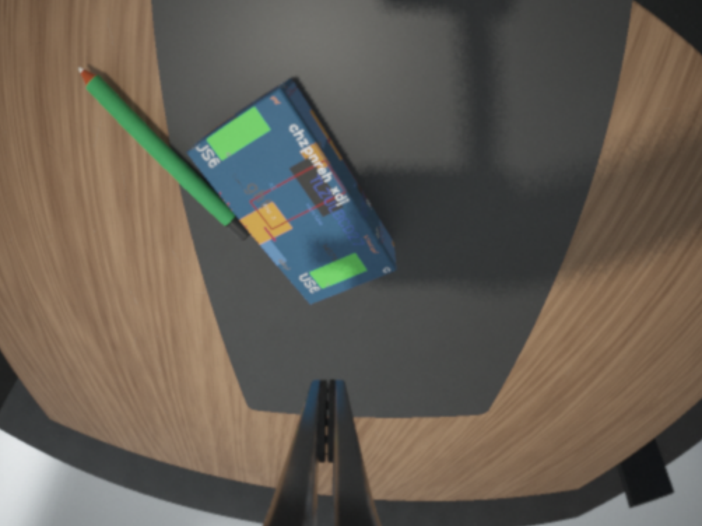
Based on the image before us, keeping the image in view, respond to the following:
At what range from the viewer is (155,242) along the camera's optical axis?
0.236 metres

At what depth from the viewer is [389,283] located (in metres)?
0.247

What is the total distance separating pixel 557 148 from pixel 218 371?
32.4cm

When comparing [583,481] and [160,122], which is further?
[583,481]

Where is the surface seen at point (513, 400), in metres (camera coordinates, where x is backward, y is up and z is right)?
(-0.349, -0.144, 0.169)

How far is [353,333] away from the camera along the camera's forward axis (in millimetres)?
279

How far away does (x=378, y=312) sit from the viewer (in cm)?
26.4

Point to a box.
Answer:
(295, 195)

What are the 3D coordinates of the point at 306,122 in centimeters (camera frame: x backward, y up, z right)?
(-16.1, 6.3, -2.0)

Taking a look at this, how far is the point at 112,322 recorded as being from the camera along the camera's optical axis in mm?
294

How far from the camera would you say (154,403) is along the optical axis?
1.257 feet

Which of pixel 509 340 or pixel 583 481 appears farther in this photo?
pixel 583 481

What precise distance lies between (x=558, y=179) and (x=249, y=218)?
6.93 inches

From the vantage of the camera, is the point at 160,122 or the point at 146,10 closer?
the point at 146,10

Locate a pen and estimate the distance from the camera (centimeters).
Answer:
(162, 153), 18.2 centimeters

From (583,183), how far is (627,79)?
70mm

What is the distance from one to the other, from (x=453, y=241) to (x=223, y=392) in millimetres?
271

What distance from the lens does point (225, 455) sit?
0.463 metres

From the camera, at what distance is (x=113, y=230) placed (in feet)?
0.754
